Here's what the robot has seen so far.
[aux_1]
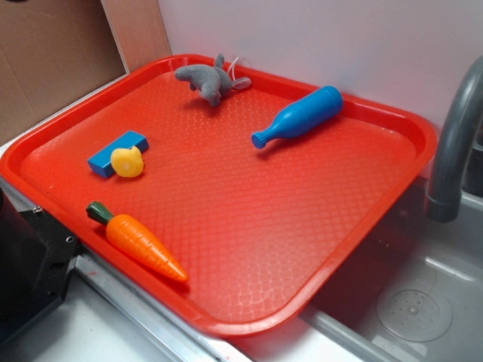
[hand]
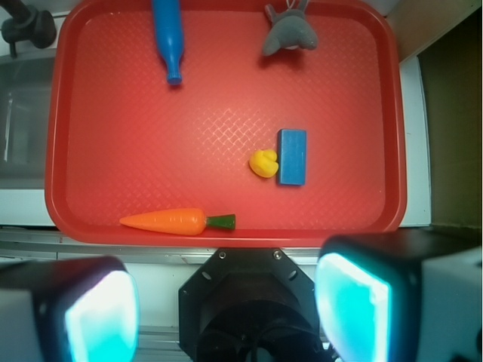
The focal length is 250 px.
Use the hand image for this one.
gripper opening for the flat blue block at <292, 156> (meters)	0.032
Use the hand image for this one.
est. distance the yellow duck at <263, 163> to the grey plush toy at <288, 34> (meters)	0.137
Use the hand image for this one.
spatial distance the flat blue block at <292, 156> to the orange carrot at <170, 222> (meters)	0.147
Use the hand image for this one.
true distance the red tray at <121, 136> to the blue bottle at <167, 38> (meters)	0.119
